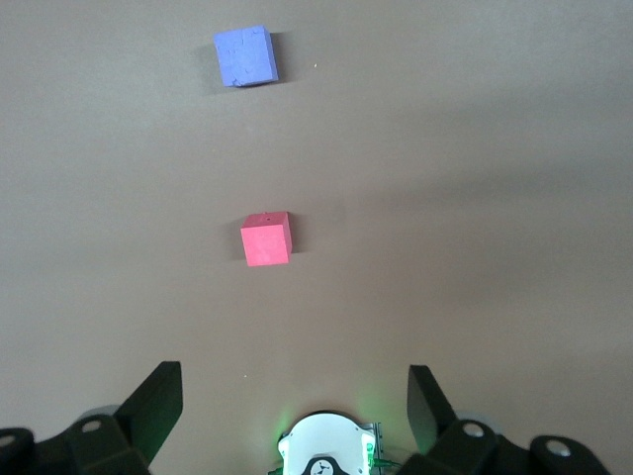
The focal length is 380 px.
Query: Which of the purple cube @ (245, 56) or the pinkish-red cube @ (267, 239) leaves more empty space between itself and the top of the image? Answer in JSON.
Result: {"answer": "the pinkish-red cube"}
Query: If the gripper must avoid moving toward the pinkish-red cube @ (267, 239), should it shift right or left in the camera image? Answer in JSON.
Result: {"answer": "right"}
